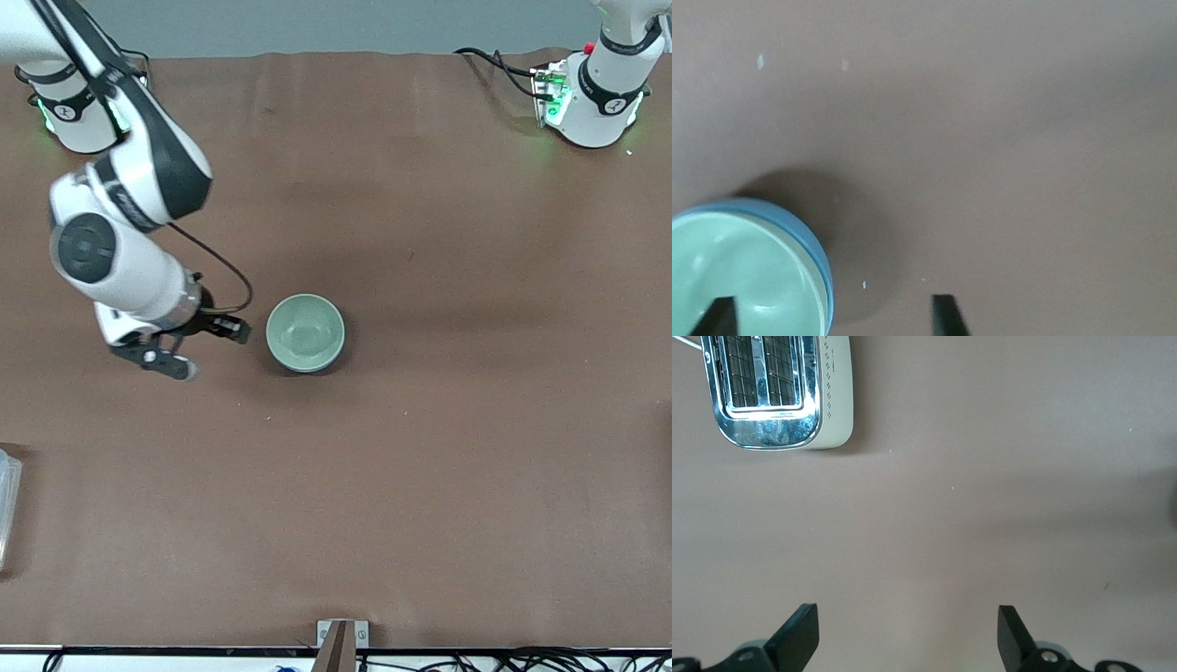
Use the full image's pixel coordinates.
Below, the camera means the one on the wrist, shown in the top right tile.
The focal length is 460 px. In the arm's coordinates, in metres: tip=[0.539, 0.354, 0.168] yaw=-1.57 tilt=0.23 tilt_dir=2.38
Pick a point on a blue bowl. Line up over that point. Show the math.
Blue bowl: at (806, 235)
Where the gripper would land: (885, 165)
Error right in the picture ≈ -0.047 m
Error up in the picture ≈ -0.037 m
Picture right, in the arm's axes = (cos(yaw), sin(yaw)) = (cos(-1.57), sin(-1.57)) = (0.001, -1.000)
Picture up, in the arm's axes = (-sin(yaw), cos(yaw)) = (1.000, 0.001)
Move = error right * picture right + error up * picture up = -0.047 * (0.001, -1.000) + (-0.037) * (1.000, 0.001) = (-0.037, 0.047) m
Goal = tip + move = (0.539, 0.354) + (-0.037, 0.047) = (0.502, 0.401) m
Length of the move = sqrt((-0.037)^2 + 0.047^2) = 0.060 m
Already lined up (within 0.02 m)? 0.060 >= 0.02, so no
